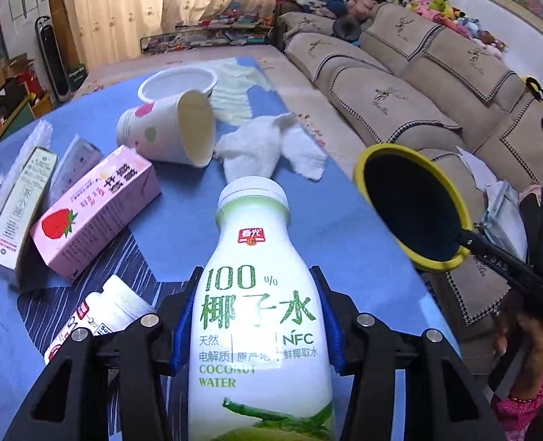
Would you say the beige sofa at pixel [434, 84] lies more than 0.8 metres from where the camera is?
yep

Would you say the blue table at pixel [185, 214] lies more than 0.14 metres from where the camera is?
yep

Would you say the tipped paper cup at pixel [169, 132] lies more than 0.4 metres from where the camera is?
nope

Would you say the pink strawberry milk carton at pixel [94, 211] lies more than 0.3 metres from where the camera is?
nope

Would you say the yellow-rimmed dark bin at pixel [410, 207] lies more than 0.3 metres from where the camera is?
yep

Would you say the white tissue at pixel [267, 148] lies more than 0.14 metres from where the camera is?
yep

